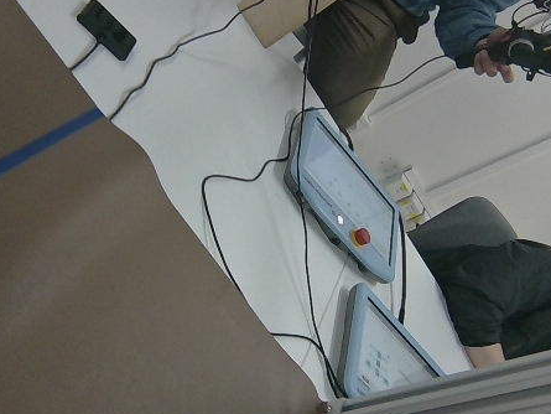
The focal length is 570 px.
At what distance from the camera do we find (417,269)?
121.3 centimetres

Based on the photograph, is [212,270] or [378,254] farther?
[378,254]

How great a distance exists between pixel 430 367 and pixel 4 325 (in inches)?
32.10

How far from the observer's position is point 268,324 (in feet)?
2.438

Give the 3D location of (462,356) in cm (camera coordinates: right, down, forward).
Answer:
(40.0, 31.9, 122.1)

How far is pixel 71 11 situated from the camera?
69.0 cm

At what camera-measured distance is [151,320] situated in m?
0.454

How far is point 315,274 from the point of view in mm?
885

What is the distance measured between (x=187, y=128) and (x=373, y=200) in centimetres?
45.4

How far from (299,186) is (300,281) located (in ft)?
0.506

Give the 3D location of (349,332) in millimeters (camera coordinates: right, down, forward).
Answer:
(111, 189, 857)

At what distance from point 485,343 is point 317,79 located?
67.7cm

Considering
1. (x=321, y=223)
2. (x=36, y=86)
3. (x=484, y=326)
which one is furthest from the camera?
(x=484, y=326)

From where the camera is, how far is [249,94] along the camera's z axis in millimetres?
950

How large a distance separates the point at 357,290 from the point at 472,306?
442 mm

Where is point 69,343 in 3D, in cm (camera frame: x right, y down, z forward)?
(-14.1, 9.4, 39.0)

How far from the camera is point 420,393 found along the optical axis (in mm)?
515

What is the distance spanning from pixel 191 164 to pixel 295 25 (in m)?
0.410

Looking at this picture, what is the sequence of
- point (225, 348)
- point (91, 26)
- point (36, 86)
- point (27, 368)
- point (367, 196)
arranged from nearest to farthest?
point (27, 368)
point (36, 86)
point (225, 348)
point (91, 26)
point (367, 196)

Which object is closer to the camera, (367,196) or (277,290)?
(277,290)

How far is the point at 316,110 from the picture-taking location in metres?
1.052

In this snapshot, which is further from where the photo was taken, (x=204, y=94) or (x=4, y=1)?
(x=204, y=94)

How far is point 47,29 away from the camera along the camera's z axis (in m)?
0.647
